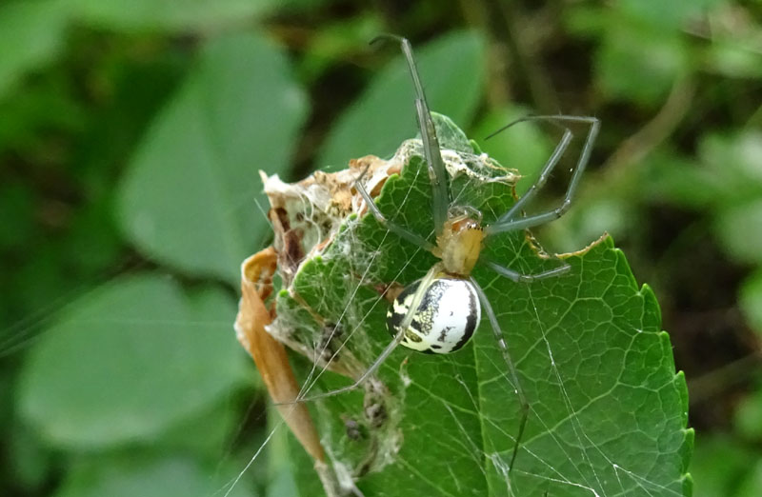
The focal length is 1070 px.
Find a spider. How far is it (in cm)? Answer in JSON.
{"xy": [461, 248], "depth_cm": 5.0}
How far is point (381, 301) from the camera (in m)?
0.046
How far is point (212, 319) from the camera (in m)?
0.065
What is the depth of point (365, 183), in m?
0.046
